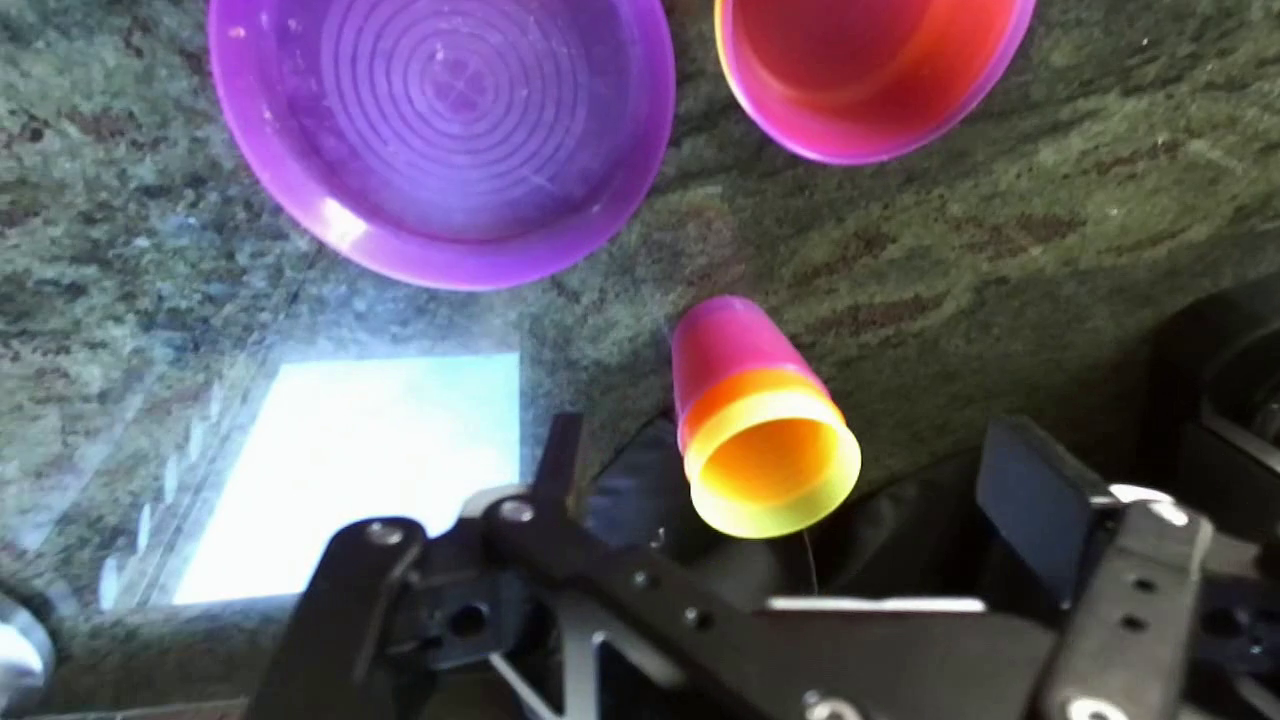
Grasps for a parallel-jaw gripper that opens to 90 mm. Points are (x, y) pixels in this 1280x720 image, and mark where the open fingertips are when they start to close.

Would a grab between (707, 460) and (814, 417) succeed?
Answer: No

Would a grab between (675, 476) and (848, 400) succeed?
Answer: Yes

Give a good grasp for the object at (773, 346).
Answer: [[670, 471], [851, 405]]

